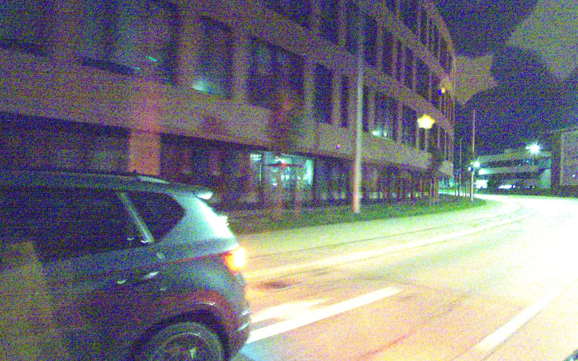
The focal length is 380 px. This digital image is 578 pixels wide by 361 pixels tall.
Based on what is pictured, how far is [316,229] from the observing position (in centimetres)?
1174

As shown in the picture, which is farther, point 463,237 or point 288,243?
point 463,237

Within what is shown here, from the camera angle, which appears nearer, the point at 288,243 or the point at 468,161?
the point at 288,243

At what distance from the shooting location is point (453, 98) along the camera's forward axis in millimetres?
43883

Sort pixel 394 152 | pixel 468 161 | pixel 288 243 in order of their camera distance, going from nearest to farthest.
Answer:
pixel 288 243, pixel 394 152, pixel 468 161

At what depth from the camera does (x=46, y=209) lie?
1.94 m

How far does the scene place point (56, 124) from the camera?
39.3 feet

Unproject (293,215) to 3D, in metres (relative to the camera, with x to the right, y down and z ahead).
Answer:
(0.15, 1.29, 14.95)

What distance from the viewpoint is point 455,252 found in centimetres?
919

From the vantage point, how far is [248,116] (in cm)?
1579

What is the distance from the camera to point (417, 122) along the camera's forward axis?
1222 inches

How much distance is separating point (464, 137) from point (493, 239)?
6360cm

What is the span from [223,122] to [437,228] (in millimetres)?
8492

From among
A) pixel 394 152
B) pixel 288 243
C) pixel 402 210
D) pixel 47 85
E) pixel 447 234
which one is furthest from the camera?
pixel 394 152

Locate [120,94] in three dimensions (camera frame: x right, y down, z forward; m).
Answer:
(-5.38, -2.64, 11.80)

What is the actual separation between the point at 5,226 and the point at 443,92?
131 ft

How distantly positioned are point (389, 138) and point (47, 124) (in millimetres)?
20505

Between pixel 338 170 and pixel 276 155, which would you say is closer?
pixel 276 155

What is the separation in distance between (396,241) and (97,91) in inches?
377

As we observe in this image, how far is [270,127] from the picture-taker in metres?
14.2

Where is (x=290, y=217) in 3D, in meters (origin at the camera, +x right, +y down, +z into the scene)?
(0.04, 1.30, 13.86)

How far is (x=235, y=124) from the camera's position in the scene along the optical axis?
1526cm

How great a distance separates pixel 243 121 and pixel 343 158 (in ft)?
35.2
